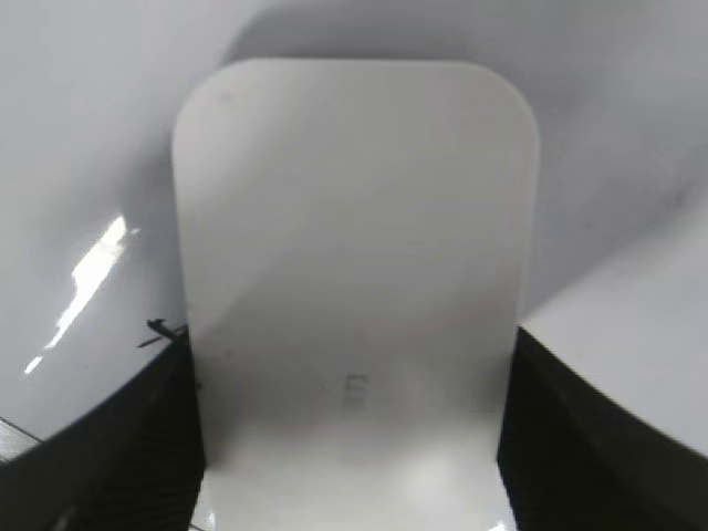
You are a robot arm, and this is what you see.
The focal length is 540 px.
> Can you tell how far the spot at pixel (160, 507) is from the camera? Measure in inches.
about 3.3 in
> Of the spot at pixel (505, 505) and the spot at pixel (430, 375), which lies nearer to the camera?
the spot at pixel (430, 375)
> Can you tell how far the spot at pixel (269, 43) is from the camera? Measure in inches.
about 4.7 in
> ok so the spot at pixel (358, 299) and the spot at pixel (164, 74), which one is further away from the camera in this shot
the spot at pixel (164, 74)
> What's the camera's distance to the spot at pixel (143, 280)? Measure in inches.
about 5.4 in
